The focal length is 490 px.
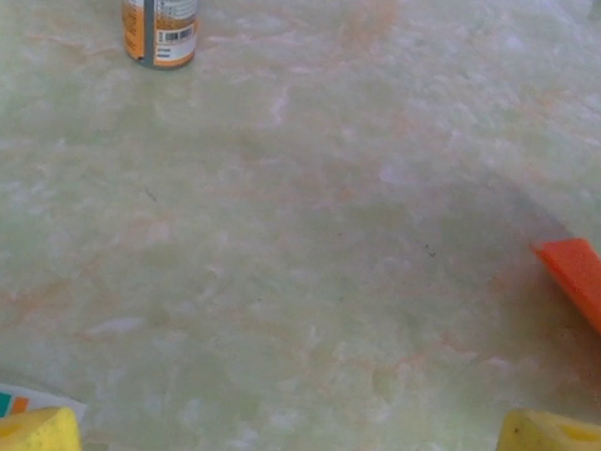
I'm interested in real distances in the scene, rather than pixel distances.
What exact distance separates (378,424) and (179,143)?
8.65 inches

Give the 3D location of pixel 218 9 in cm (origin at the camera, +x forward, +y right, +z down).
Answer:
(42.0, -7.0, -18.3)

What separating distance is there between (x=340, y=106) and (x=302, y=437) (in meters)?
0.252

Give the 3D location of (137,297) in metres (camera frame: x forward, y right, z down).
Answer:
(0.272, -0.092, 0.041)

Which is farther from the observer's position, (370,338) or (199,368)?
(370,338)

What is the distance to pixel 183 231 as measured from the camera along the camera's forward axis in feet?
0.990

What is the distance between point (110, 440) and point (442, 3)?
495 mm

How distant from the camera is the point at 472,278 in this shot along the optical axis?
13.35 inches

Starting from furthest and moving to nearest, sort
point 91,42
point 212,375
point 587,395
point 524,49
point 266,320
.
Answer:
point 524,49 → point 91,42 → point 587,395 → point 266,320 → point 212,375

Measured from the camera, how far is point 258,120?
36.6 centimetres

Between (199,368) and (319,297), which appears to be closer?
(199,368)

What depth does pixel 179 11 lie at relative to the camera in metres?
0.330

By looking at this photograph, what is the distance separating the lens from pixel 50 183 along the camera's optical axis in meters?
0.295

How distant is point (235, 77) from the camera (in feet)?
1.254

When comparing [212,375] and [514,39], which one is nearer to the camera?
[212,375]

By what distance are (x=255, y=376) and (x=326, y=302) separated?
6.5cm

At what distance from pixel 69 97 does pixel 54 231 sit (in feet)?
0.347

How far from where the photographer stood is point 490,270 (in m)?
0.346

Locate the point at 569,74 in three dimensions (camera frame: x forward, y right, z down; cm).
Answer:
(50.2, 26.8, -15.0)

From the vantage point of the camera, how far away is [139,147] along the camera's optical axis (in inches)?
12.83

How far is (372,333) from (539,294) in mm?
135

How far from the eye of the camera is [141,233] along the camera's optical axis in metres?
0.293

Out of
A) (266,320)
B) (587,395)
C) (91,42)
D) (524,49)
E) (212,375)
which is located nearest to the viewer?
(212,375)
